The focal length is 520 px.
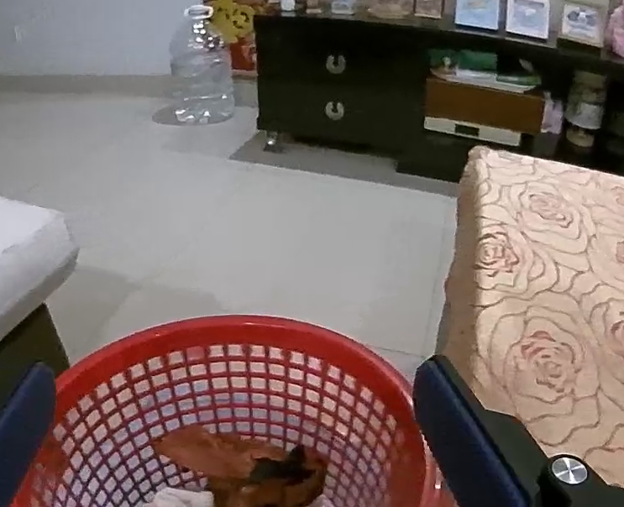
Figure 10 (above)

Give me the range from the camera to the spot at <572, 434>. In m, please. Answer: 0.31m
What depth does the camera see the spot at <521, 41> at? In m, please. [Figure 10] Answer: 1.24m
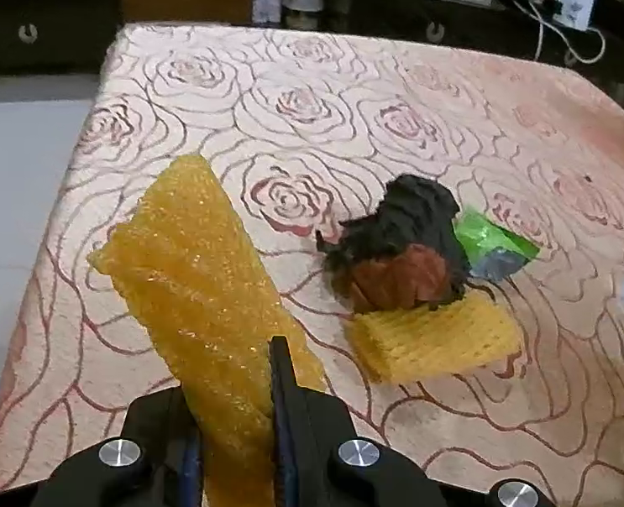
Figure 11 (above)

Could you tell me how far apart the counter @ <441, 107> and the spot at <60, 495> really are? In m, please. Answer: 0.49m
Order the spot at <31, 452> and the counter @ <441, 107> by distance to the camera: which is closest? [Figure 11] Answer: The spot at <31, 452>
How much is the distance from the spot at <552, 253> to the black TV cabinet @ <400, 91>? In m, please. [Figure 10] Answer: 1.04m
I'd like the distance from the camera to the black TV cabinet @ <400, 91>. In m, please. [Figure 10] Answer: 1.43m
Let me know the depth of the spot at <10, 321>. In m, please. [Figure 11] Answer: 0.69m
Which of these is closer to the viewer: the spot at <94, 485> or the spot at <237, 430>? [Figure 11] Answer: The spot at <94, 485>
